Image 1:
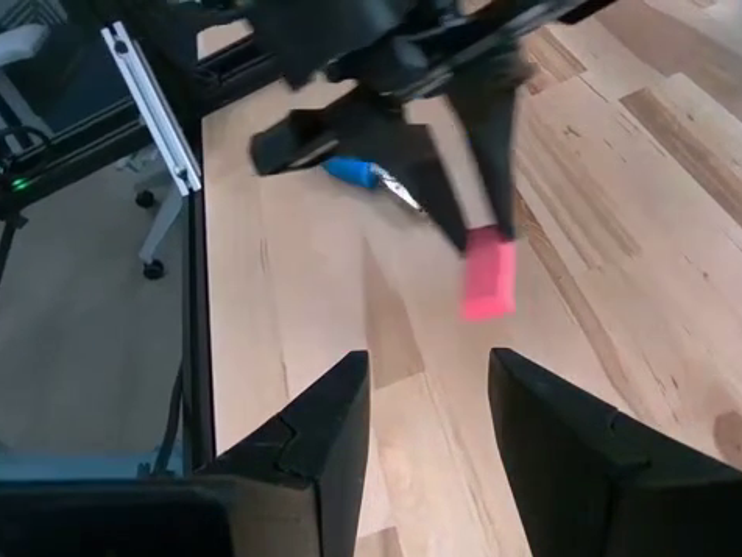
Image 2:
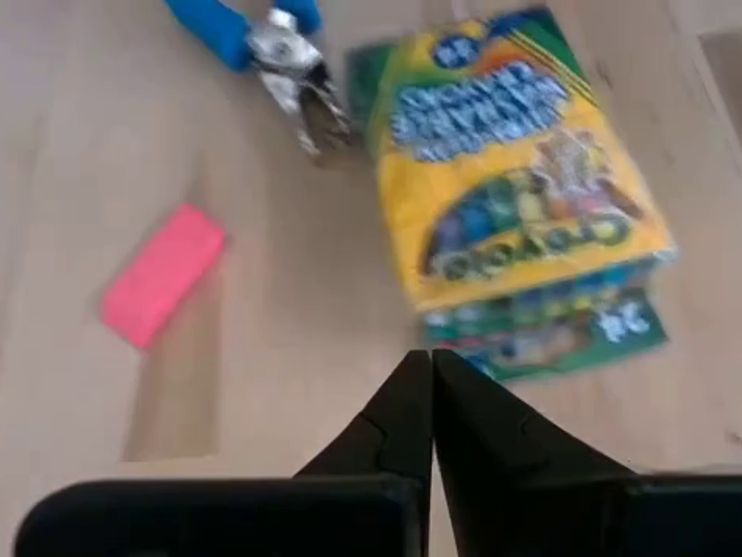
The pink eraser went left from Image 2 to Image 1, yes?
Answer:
No
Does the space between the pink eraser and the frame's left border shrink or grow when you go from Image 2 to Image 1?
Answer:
Grow
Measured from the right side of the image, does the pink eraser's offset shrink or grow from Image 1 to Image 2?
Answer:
Grow
